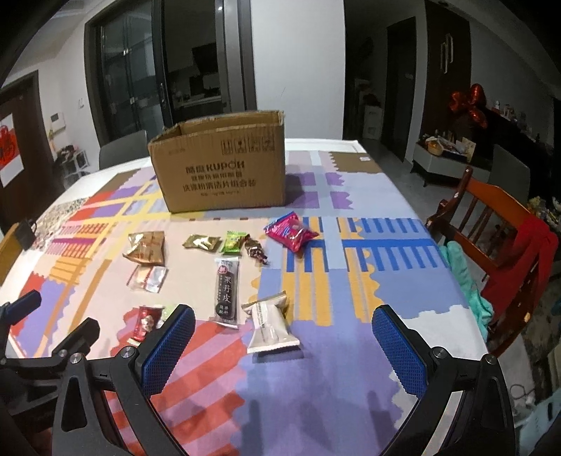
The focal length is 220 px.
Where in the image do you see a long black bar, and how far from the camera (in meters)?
[226,288], 0.241 meters

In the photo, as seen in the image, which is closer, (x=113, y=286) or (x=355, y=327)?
(x=355, y=327)

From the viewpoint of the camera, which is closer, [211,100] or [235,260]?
[235,260]

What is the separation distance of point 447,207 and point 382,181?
0.205 metres

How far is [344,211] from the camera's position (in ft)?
1.212

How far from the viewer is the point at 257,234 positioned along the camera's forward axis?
33.3cm

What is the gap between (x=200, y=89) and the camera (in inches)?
113.24

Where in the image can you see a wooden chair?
(500, 199)

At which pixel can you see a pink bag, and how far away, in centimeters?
[289,233], 29.4 centimeters

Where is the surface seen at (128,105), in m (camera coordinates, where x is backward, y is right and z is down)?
(-1.233, -1.354, -1.187)

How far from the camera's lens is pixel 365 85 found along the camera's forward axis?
9.325 ft

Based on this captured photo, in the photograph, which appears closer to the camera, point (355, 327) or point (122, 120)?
point (355, 327)

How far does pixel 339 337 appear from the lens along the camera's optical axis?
8.13 inches

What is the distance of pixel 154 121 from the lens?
1.390 m

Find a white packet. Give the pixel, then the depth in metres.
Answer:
(270, 324), 0.194 metres

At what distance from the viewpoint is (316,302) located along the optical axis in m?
0.241

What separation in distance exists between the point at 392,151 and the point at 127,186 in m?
3.268

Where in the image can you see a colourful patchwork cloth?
(351, 281)

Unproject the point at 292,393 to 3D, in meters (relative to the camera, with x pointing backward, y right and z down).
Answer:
(-0.166, 0.008, 0.141)

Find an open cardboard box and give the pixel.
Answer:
(221,163)

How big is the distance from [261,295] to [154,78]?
1.903 meters

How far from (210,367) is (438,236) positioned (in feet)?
1.903

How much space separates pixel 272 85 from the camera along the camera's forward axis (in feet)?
3.759
